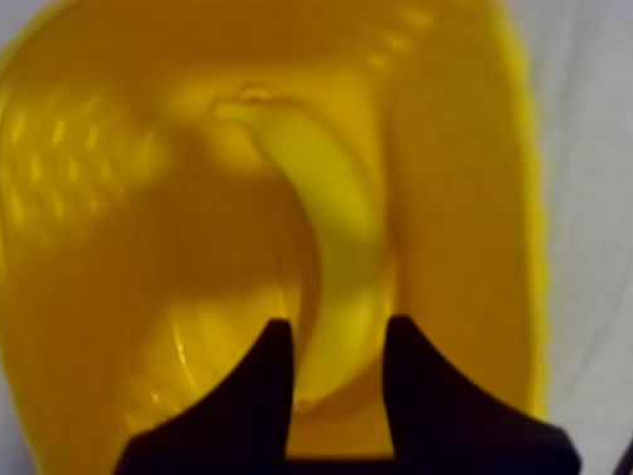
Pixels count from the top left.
(1) How far away does point (x=241, y=257) sit from the point where this was shot?
Solution: About 23.8 cm.
(2) What depth would a depth sensor at the camera report for point (x=216, y=39)?
Solution: About 22.2 cm.
(3) Roughly how far is point (x=241, y=257) from point (x=13, y=404) in the actual scene?
Solution: About 20.3 cm.
